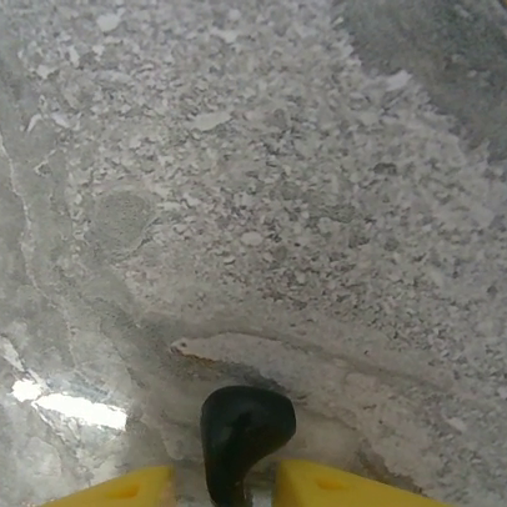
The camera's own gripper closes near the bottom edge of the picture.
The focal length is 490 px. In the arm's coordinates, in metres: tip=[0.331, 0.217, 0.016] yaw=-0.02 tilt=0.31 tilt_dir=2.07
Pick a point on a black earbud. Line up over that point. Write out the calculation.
Black earbud: pixel (247, 421)
Where the gripper would land: (228, 484)
Gap right in the picture ≈ 0.004 m
Gap up in the picture ≈ 0.015 m
Picture right, in the arm's axes = (cos(yaw), sin(yaw)) = (cos(-0.02), sin(-0.02)) = (1.000, -0.020)
Picture up, in the arm's axes = (-sin(yaw), cos(yaw)) = (0.020, 1.000)
Move = gap right · picture right + gap up · picture up = 0.004 · (1.000, -0.020) + 0.015 · (0.020, 1.000) = (0.004, 0.015) m
Goal = tip + move = (0.331, 0.217) + (0.004, 0.015) = (0.335, 0.232) m
Length of the move = √(0.004² + 0.015²) = 0.016 m
Lined up to begin with (within 0.02 m)? 0.016 < 0.02, so yes
